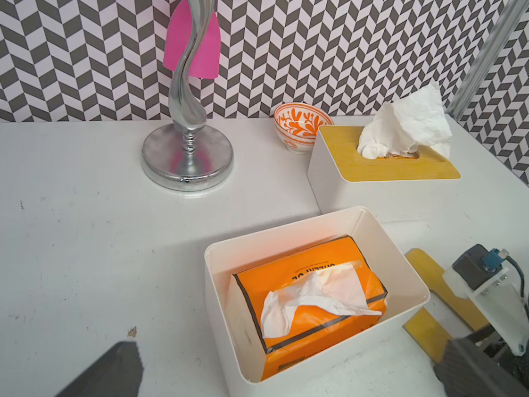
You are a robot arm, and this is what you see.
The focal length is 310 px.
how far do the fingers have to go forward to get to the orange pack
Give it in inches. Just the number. 5.8
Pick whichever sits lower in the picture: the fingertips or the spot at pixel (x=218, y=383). the spot at pixel (x=218, y=383)
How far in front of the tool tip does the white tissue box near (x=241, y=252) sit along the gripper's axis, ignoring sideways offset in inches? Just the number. 8.5
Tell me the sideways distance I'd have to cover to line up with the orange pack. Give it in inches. right by 1.6
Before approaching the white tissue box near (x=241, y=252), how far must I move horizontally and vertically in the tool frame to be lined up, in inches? left by 1.6, down by 5.9
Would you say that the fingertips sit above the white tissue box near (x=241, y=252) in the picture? no
